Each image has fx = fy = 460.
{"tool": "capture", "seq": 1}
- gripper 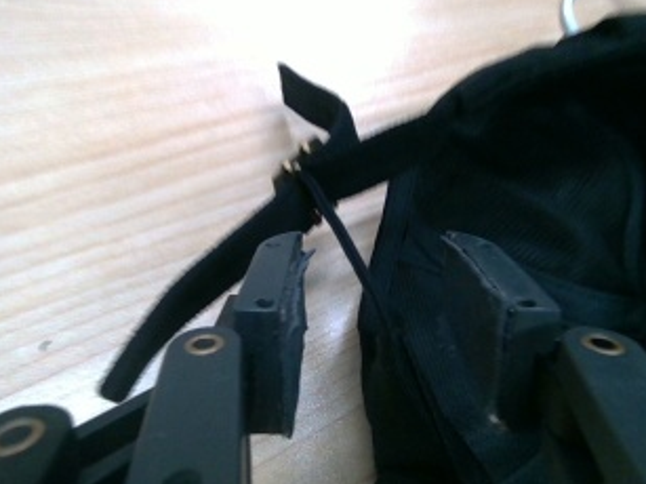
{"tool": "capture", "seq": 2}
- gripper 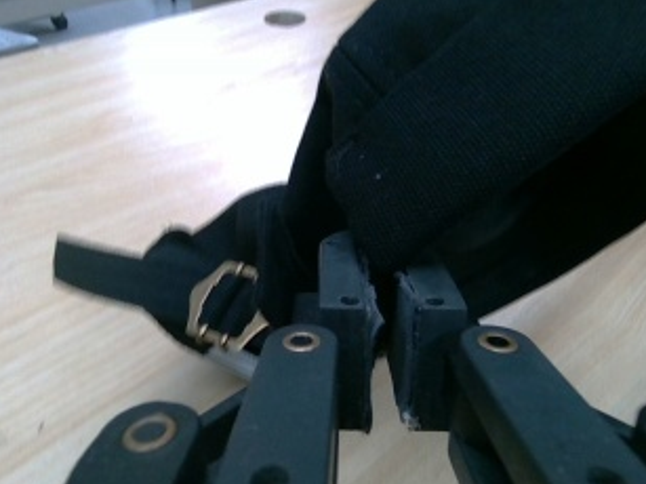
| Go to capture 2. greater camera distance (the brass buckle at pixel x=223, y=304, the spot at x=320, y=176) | The brass buckle at pixel x=223, y=304 |
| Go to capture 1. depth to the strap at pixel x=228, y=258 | 122 mm |
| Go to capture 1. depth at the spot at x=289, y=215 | 122 mm |
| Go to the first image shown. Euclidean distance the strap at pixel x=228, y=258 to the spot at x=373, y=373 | 53 mm |
